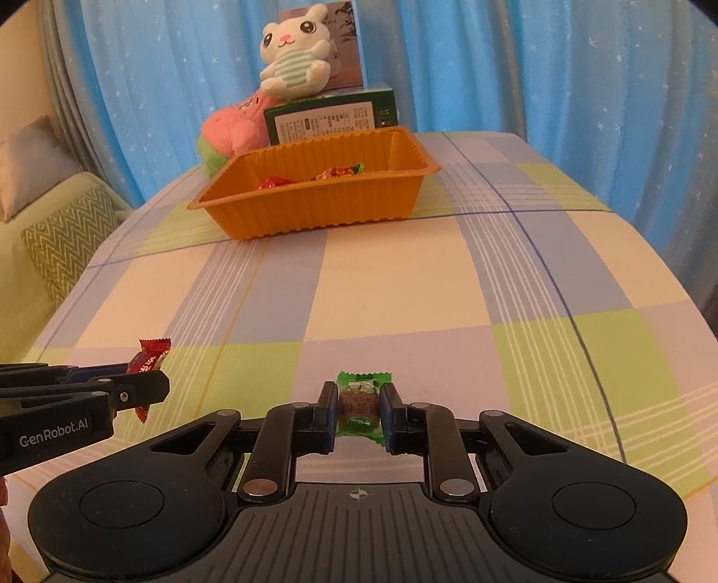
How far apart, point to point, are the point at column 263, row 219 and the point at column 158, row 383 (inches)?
Around 9.4 in.

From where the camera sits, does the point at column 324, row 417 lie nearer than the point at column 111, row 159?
Yep

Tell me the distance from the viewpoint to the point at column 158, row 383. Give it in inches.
It's 6.0 in away.

